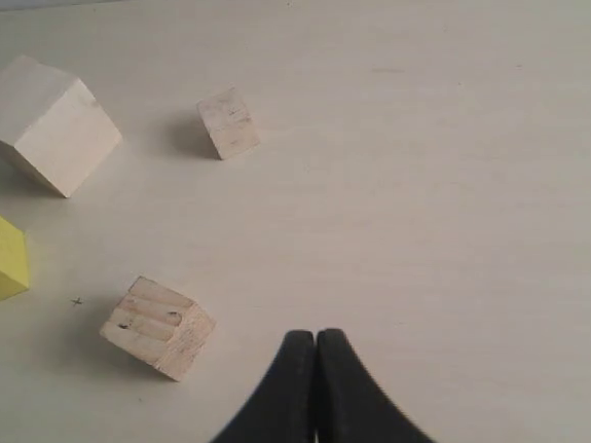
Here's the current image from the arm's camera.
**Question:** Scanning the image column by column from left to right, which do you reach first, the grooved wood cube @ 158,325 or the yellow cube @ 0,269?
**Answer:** the yellow cube

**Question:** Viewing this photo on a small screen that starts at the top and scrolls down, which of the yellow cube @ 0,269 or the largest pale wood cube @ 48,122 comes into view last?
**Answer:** the yellow cube

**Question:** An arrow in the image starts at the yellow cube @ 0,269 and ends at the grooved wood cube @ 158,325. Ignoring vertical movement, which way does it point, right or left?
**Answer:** right

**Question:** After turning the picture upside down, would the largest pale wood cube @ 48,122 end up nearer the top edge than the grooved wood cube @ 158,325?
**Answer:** no

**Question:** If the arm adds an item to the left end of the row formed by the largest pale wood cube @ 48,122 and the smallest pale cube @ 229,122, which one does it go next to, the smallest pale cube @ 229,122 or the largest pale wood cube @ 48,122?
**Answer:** the largest pale wood cube

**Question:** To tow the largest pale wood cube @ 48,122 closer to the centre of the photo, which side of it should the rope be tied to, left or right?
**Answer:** right

